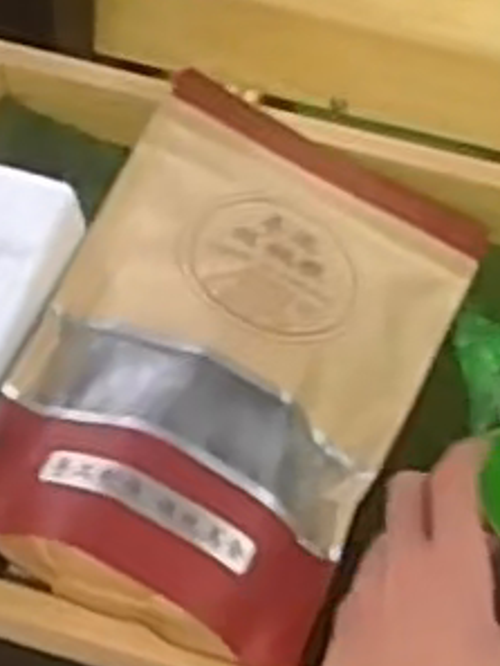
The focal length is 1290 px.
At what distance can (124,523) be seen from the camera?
0.570m

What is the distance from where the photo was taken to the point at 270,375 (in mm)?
626

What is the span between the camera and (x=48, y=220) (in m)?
0.638

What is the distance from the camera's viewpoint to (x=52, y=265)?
64.3cm

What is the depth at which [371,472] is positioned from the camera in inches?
25.10

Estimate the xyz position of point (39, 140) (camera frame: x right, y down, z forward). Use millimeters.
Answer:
(-126, -115, 773)

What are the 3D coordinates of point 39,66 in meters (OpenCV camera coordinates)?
(-0.126, -0.159, 0.772)

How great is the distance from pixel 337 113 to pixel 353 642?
381 millimetres

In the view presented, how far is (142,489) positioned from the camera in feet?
1.877

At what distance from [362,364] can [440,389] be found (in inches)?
2.09

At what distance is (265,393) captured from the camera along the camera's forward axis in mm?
623

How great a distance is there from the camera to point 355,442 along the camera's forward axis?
64.4cm

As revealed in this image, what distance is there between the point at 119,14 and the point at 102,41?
0.021 m

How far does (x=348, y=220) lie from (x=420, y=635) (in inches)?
9.31

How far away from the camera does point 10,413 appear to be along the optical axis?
606mm

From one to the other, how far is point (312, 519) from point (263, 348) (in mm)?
85

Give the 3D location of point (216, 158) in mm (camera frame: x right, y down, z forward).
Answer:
(-18, -95, 706)
